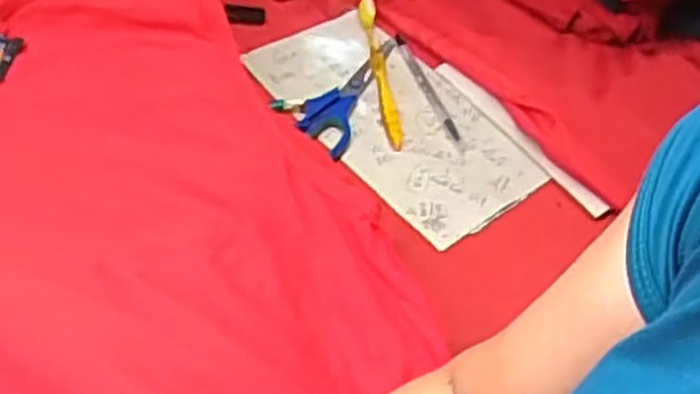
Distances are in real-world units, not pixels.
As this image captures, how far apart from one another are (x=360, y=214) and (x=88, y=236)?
174 mm

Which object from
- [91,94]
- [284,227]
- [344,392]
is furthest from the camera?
[91,94]

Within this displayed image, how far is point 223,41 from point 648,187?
1.401ft

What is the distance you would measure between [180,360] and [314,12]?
1.425ft

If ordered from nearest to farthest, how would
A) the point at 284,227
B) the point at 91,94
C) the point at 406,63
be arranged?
1. the point at 284,227
2. the point at 91,94
3. the point at 406,63

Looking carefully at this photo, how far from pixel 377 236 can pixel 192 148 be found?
13.7 centimetres

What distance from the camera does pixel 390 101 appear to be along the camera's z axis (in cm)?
75.0

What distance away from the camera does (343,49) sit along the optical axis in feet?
2.573

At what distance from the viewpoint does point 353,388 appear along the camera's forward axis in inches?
19.71

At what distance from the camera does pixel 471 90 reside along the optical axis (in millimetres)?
761

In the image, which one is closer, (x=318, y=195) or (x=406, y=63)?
(x=318, y=195)

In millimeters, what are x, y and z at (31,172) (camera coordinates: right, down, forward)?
(-207, -16, 560)

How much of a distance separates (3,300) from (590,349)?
0.337 meters

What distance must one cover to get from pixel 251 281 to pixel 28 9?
0.275 meters

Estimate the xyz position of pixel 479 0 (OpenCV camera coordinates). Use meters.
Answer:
(0.136, -0.207, 0.894)

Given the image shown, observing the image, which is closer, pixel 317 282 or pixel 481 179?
pixel 317 282

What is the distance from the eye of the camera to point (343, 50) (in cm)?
78.2

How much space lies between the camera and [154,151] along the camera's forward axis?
0.574 meters

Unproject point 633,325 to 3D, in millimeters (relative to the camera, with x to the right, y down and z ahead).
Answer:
(98, 44, 290)

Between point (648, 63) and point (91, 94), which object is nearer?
point (91, 94)

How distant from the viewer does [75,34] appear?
629mm

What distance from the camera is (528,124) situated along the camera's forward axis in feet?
2.397

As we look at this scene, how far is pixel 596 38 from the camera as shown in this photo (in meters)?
0.846
